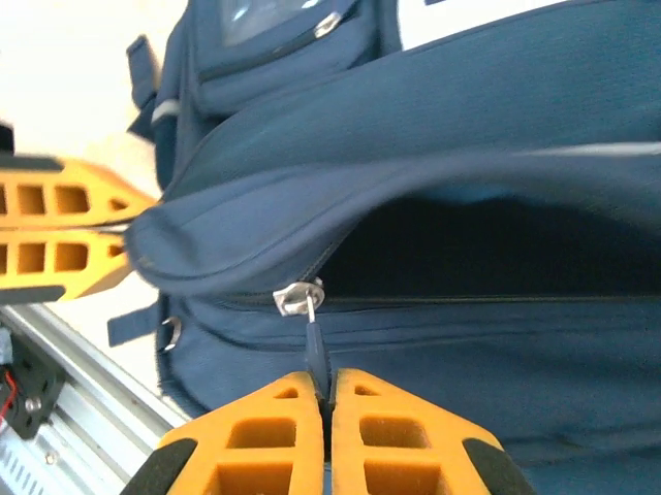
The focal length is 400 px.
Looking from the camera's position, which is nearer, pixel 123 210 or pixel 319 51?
pixel 123 210

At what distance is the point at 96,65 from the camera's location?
0.440m

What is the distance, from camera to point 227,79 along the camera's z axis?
0.258 meters

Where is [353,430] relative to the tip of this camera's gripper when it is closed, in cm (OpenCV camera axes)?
(0.3, -0.5, -2.8)

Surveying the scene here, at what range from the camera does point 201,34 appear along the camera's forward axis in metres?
0.273

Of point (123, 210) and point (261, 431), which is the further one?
point (123, 210)

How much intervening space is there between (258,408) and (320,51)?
0.215 m

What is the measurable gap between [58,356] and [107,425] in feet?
0.303

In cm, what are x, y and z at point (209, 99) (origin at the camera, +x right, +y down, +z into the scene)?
(-8.0, -9.6, 26.2)

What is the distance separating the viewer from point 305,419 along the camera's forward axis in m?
0.070

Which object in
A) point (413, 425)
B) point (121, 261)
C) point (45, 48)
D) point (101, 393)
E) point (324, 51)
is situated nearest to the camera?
point (413, 425)

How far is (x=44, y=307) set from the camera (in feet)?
1.326

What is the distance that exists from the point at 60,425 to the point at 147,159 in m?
0.259

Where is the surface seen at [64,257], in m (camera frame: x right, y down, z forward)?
(-0.092, 0.004, 0.137)

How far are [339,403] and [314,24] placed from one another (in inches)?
9.02

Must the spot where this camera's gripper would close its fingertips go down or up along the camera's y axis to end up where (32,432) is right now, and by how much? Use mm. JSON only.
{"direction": "down", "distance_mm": 137}

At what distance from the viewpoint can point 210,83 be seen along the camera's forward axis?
26.4 cm

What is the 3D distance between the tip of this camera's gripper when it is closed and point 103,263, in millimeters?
96

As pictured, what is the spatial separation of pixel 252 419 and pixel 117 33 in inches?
19.75

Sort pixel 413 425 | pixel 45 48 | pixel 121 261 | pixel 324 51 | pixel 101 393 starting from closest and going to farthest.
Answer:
1. pixel 413 425
2. pixel 121 261
3. pixel 324 51
4. pixel 101 393
5. pixel 45 48

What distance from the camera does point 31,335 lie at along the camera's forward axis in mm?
401

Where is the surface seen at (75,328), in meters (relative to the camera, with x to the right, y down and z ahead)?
(-0.243, 0.078, 0.380)

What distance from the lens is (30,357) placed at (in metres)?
0.383

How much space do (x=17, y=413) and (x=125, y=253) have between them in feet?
1.197

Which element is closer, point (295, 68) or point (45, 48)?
point (295, 68)

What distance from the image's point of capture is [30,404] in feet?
1.228

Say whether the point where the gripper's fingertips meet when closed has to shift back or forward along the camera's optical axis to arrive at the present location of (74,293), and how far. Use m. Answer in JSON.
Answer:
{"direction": "forward", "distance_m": 0.043}
